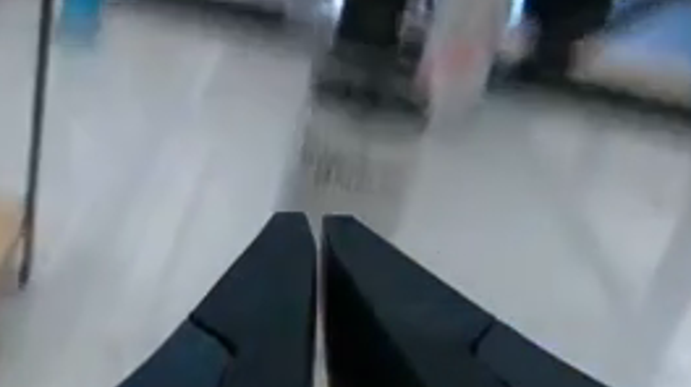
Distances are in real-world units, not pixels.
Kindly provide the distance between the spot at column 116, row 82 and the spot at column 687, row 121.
54.6 cm
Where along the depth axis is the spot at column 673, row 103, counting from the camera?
85.9 cm
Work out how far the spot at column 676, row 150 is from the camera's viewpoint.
80.6 cm
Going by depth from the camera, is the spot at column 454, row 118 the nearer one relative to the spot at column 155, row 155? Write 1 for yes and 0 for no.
0
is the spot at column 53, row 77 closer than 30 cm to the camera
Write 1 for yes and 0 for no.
0
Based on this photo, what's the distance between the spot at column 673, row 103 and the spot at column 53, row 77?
58.5 cm
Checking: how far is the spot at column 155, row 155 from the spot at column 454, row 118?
27.0 cm
